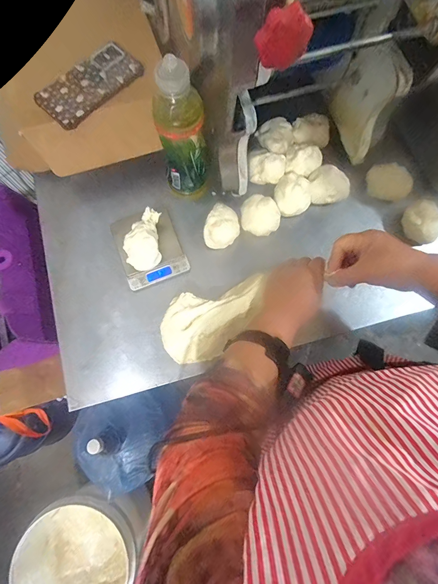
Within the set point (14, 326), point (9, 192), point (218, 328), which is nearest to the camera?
point (218, 328)

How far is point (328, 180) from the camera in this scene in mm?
526

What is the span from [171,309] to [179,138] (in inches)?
9.53

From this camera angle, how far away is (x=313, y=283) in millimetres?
425

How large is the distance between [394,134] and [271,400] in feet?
1.821

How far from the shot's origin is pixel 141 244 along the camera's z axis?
47.7cm

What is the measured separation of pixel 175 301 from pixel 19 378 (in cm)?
39.9

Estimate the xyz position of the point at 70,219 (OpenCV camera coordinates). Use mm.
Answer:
(-264, -128, 550)

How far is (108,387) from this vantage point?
1.579 ft

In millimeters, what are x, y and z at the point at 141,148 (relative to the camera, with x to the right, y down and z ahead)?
(-130, -243, 523)

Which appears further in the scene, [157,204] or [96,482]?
[96,482]

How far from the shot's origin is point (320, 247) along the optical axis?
543mm

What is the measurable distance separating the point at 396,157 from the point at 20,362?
81.9 centimetres

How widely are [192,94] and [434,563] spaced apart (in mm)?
465

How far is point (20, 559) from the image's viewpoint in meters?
0.836

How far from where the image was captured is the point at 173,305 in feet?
1.575

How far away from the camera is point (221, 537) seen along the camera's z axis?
0.597ft

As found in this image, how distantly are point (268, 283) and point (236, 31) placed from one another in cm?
29.7

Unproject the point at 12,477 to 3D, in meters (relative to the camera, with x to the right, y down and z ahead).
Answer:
(-0.795, 0.716, 1.195)

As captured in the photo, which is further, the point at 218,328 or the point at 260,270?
the point at 260,270

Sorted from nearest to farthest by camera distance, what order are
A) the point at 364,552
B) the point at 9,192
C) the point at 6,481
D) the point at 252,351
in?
the point at 364,552
the point at 252,351
the point at 9,192
the point at 6,481

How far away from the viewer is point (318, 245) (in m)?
0.546

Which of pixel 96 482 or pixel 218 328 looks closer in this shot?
pixel 218 328
